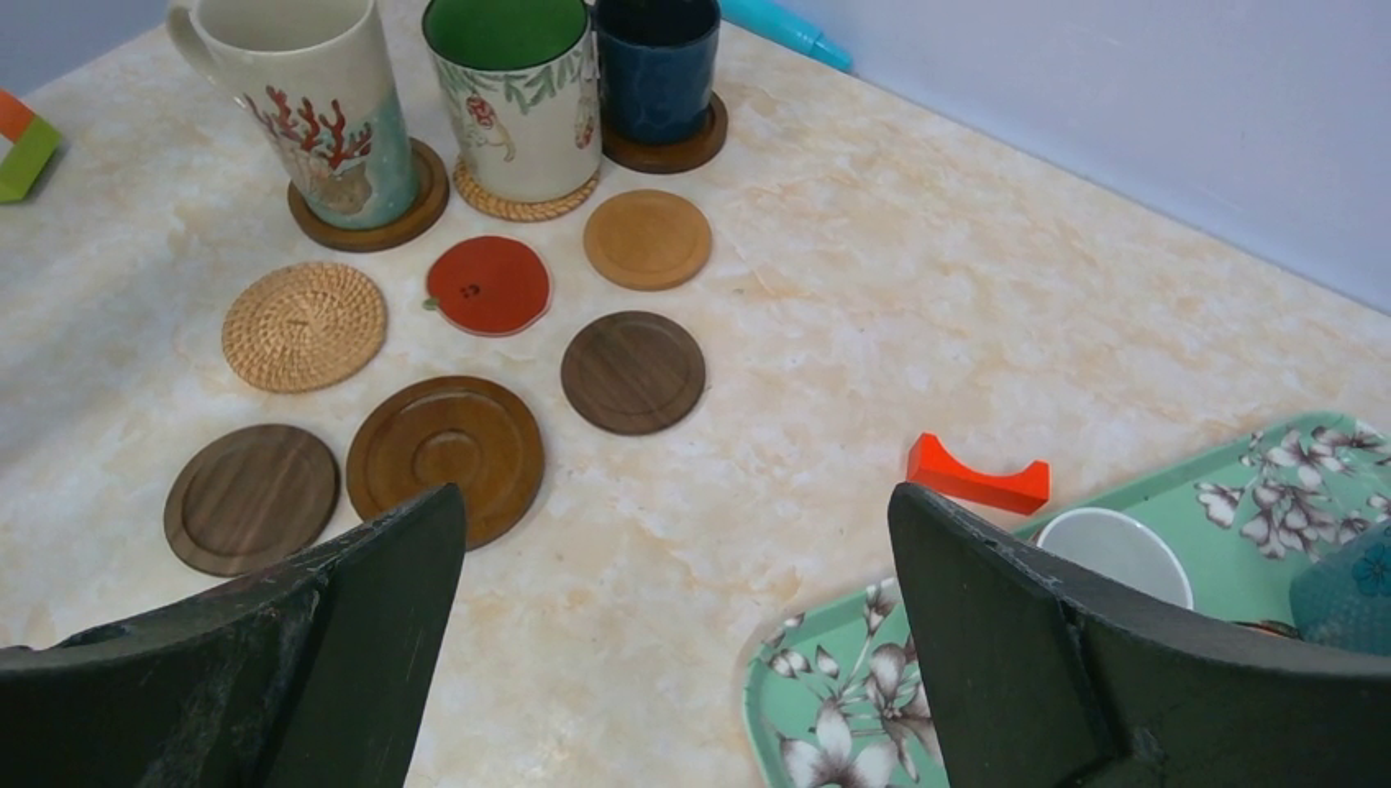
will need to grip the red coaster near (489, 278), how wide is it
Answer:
Around 3 inches, I'd say.
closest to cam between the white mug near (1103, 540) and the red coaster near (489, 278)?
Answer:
Looks like the white mug.
